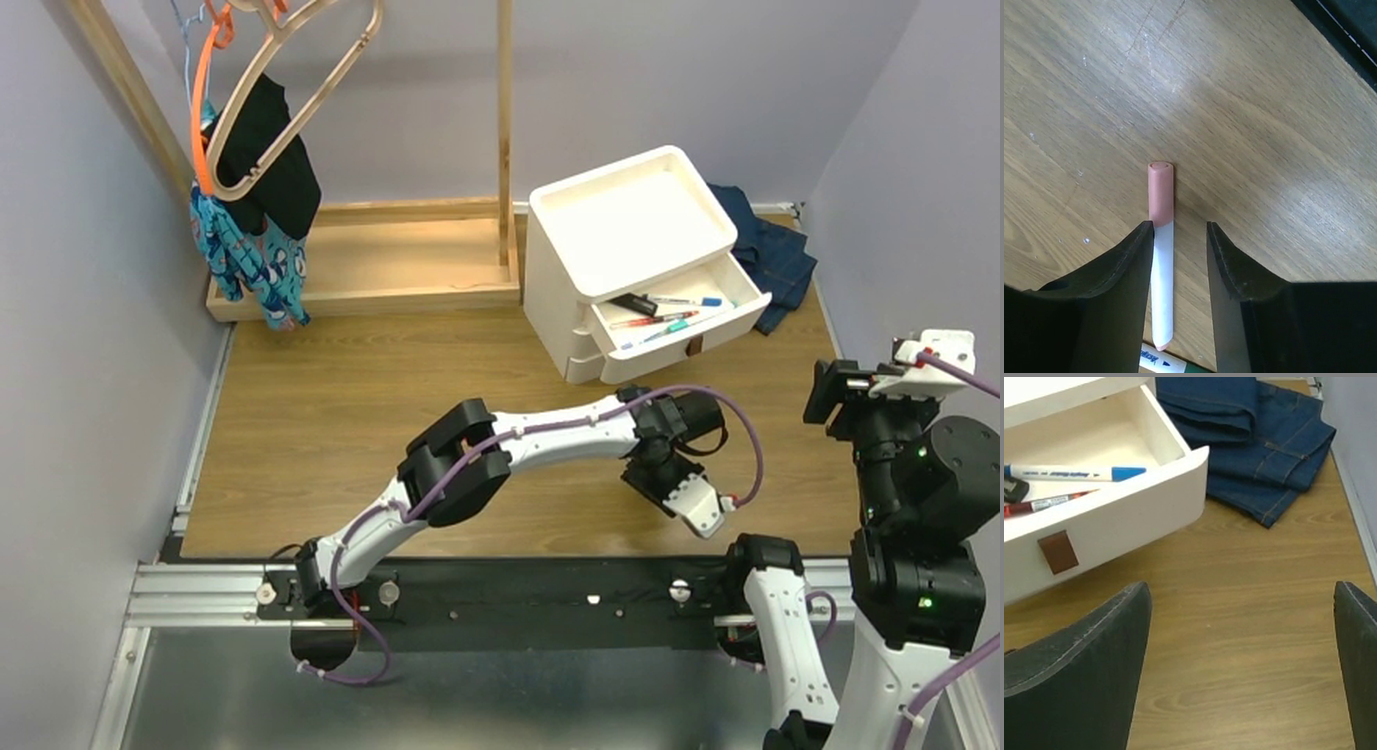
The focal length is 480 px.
From this vantage point, how far off is the blue-capped marker @ x=1075, y=474?
Answer:
0.438 m
For the surface at x=1340, y=500 and the surface at x=1107, y=377, whose distance to the camera is larger?
Answer:
The surface at x=1340, y=500
How much farther off is the surface at x=1331, y=550 than the surface at x=1354, y=654?
Answer:
0.479 m
Depth estimate for the surface at x=1356, y=454, please.
Answer:
0.701 m
Estimate depth: the surface at x=1161, y=615.
Answer:
0.549 m
In this picture, how far from the camera is the surface at x=1024, y=385?
Answer:
0.391 m
